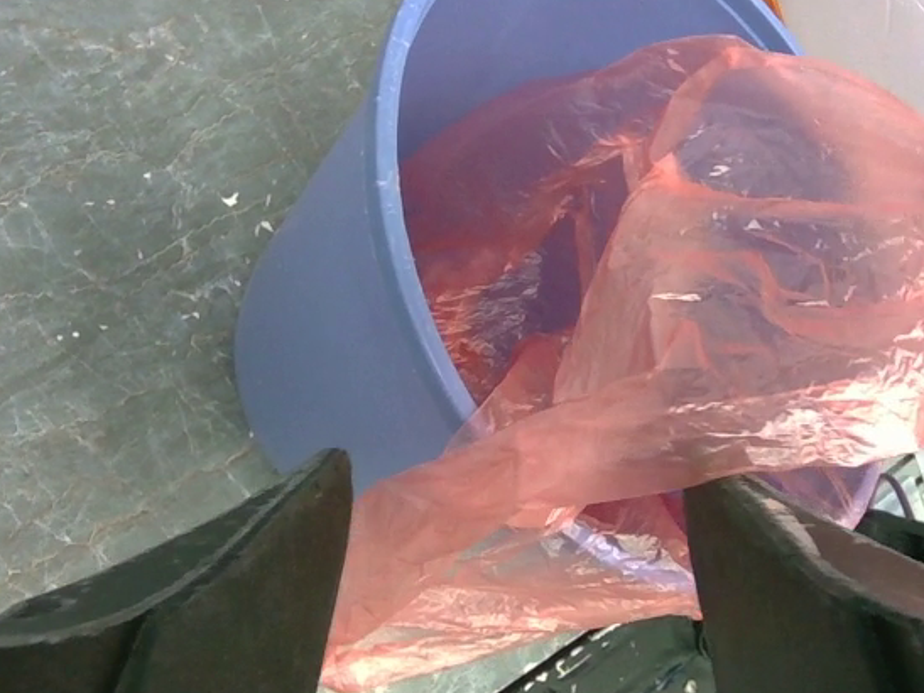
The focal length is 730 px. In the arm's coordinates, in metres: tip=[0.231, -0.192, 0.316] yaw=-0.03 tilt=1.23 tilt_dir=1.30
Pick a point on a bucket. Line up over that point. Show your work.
Bucket: at (350, 384)
Spot straight below the gripper: (205, 531)
Error right in the picture: about 0.001 m
Error up in the picture: about 0.037 m
Picture right, in the arm's axes = (cos(yaw), sin(yaw)) = (cos(-0.03), sin(-0.03)) = (1.000, -0.030)
Picture up, in the arm's axes = (-sin(yaw), cos(yaw)) = (0.030, 1.000)
Move = error right * picture right + error up * picture up = 0.001 * (1.000, -0.030) + 0.037 * (0.030, 1.000) = (0.002, 0.037) m
Target = tip + move = (0.231, -0.192) + (0.002, 0.037) = (0.233, -0.155) m
Distance to move = sqrt(0.002^2 + 0.037^2) = 0.037 m
Lined up before the move (within 0.02 m)? 0.037 >= 0.02, so no
